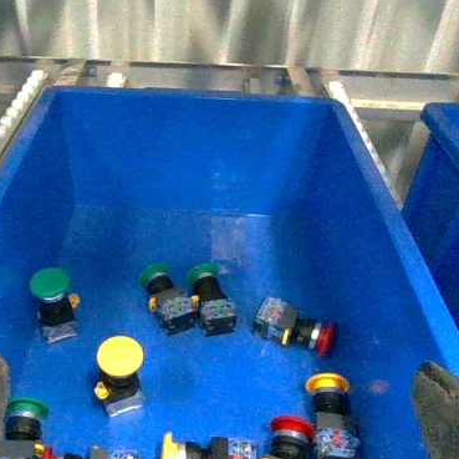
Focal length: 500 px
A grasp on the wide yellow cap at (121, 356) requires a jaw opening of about 0.040 m.
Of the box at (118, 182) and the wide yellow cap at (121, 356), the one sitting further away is the box.
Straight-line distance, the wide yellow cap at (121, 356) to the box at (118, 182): 0.319 m.
